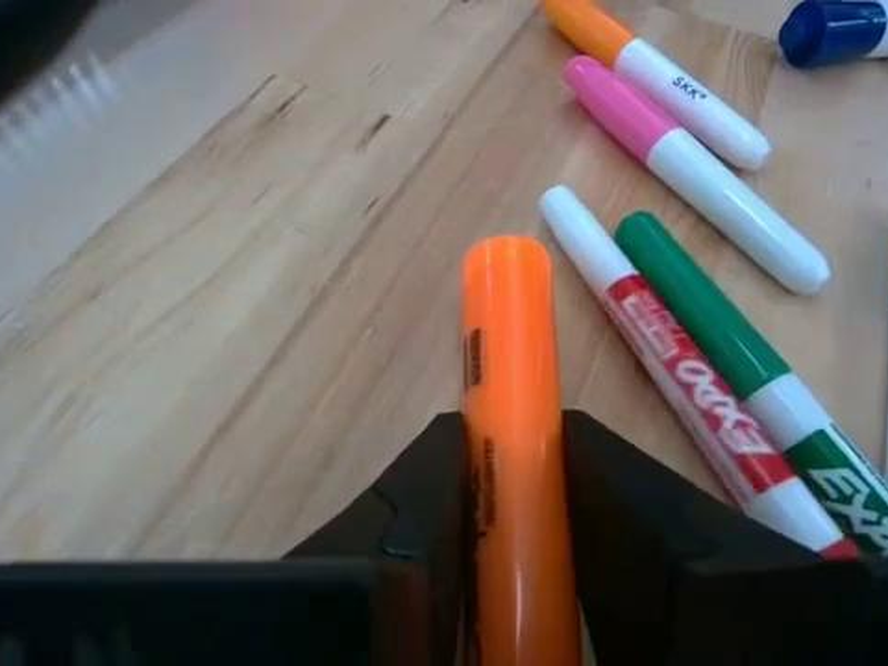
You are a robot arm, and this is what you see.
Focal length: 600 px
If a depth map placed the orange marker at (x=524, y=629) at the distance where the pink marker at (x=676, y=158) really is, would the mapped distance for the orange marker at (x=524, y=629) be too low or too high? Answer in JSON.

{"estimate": "too high"}

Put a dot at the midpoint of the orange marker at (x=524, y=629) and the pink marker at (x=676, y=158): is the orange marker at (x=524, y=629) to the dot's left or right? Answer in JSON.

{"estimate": "left"}

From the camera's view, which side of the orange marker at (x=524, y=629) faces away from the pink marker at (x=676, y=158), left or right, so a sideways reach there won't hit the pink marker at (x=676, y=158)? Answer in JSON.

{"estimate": "left"}

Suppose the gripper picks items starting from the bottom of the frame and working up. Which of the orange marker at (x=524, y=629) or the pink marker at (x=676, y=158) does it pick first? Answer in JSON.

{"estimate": "the orange marker"}

